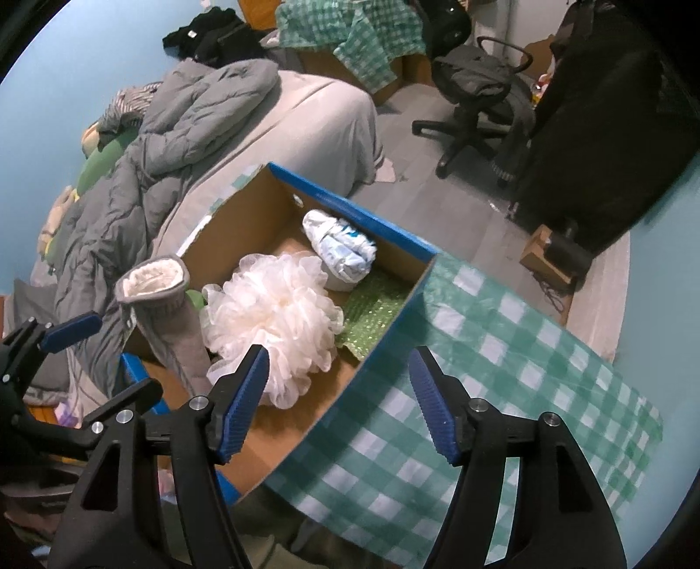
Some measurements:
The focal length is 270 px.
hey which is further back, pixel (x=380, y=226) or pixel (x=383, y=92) Pixel (x=383, y=92).
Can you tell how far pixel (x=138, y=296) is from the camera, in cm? 18.1 centimeters.
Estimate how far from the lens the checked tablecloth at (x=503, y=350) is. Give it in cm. 28.1 centimeters.
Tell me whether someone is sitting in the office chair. No, nobody is sitting in the office chair.
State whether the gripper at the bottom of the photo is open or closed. The gripper is open.
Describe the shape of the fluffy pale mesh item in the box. Round and ruffled
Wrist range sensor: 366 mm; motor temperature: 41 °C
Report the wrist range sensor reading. The wrist range sensor reads 366 mm.
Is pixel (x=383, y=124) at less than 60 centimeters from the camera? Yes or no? No.
